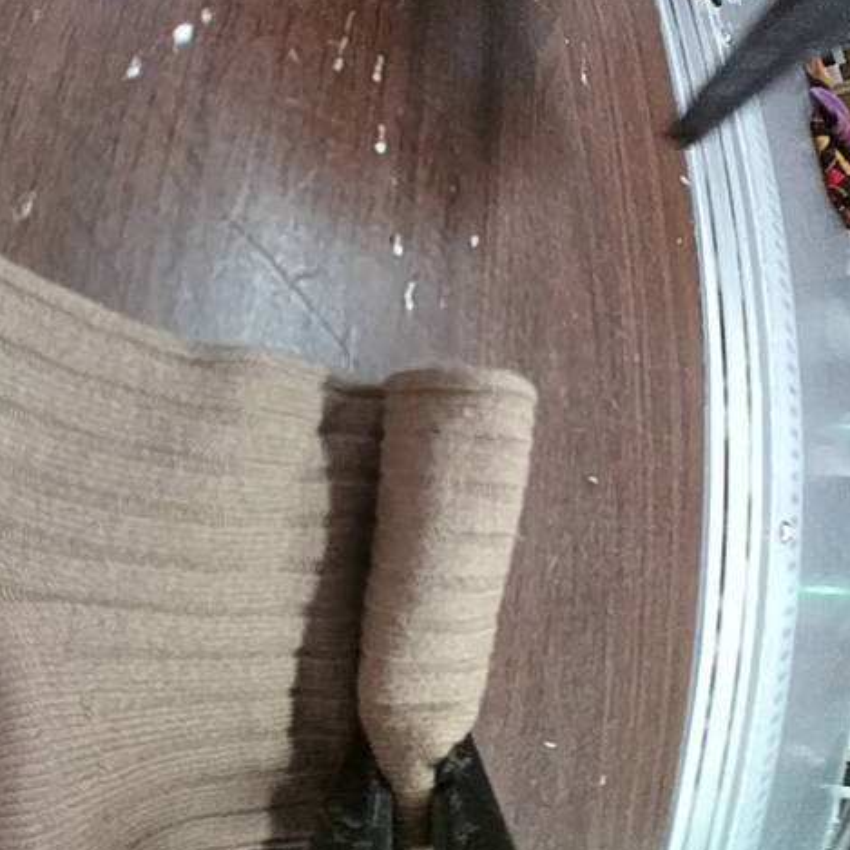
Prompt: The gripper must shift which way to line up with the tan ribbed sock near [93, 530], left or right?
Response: left

